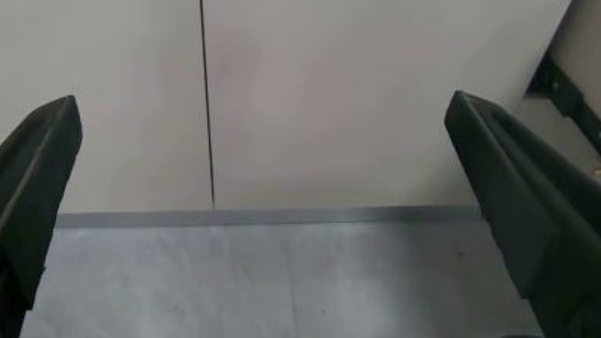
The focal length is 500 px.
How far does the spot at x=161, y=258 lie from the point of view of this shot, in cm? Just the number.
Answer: 87.6
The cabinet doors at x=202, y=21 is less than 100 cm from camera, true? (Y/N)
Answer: Y
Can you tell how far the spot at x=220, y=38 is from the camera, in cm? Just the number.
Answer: 55.0
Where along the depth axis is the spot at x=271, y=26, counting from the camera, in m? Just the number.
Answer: 0.548
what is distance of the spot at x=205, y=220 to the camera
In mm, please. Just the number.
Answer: 917
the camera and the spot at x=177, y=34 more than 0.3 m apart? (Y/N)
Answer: Y
